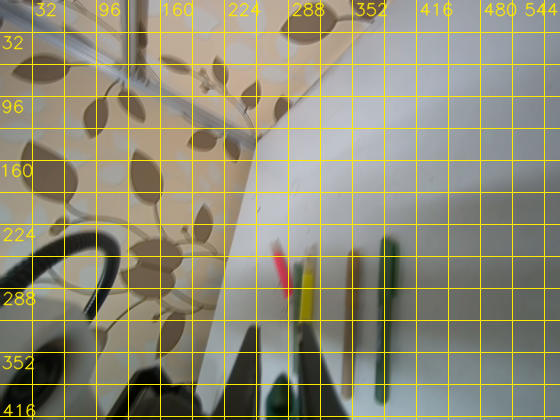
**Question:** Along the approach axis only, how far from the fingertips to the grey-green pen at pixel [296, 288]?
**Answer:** About 20.2 centimeters along the axis.

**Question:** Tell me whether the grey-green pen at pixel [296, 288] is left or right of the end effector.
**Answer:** Right, as far as I can tell.

